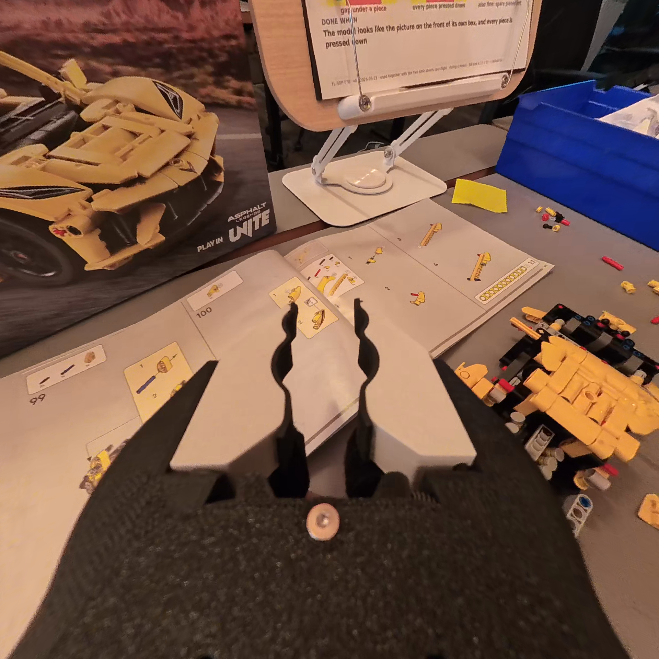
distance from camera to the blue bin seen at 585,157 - 37 centimeters
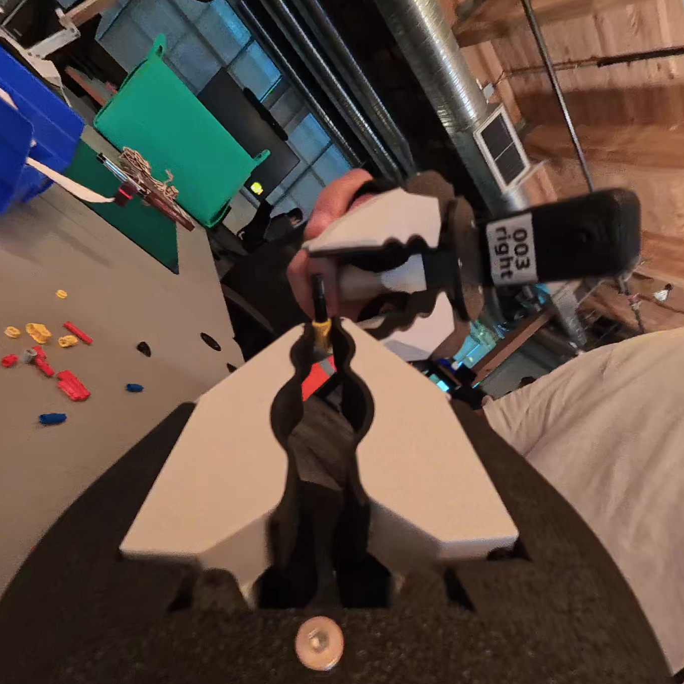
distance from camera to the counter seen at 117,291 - 44 centimeters
